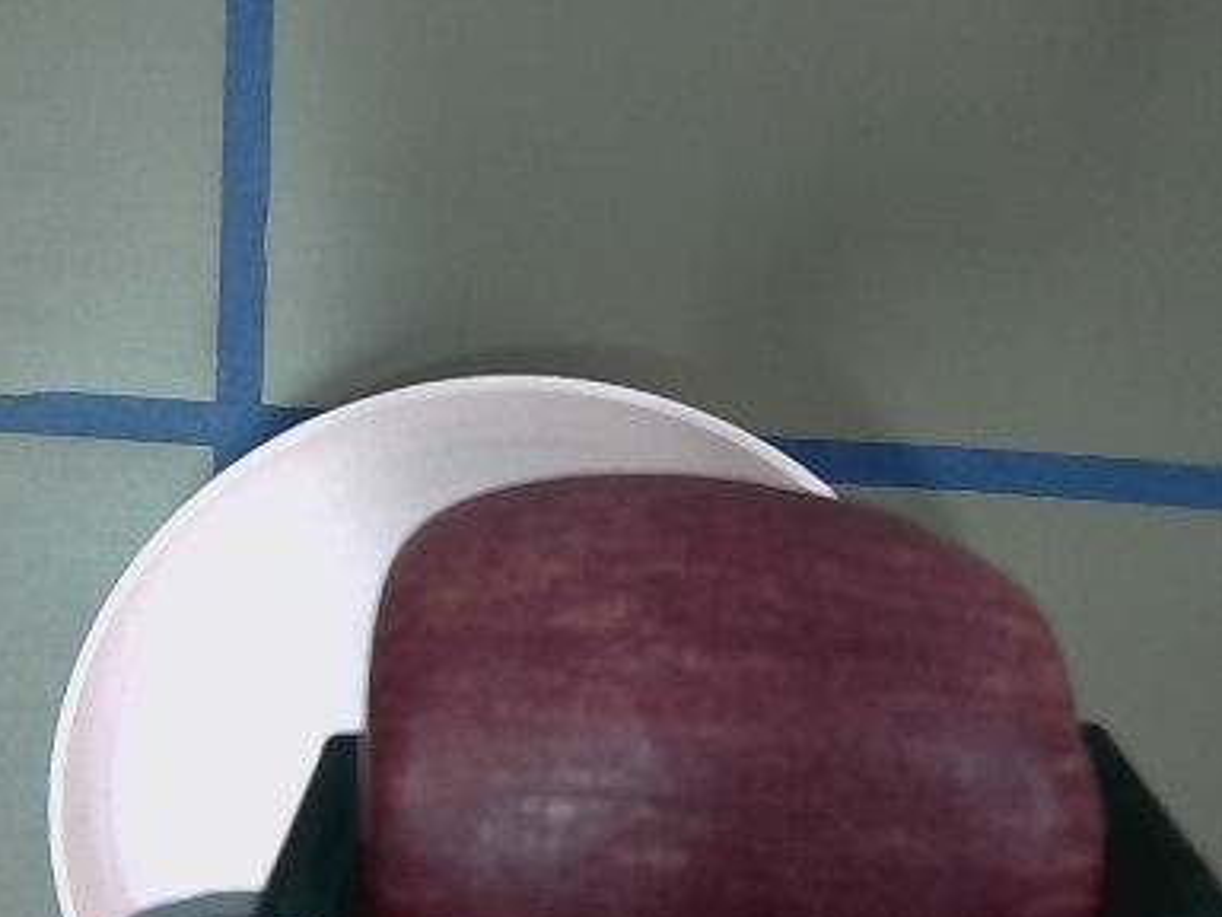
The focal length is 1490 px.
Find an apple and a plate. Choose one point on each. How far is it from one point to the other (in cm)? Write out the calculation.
Apple: at (730, 810), depth ~ 11.4 cm
Plate: at (221, 660), depth ~ 32.4 cm
Difference across the image ~ 9.5 cm
Depth difference = 32.4 - 11.4 = 21.0 cm
Total distance = sqrt(difference across the image**2 + depth difference**2) = sqrt(9.5**2 + 21.0**2) = 23.0 cm
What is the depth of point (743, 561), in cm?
12.8
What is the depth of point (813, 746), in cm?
11.7
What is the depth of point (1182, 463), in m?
0.329
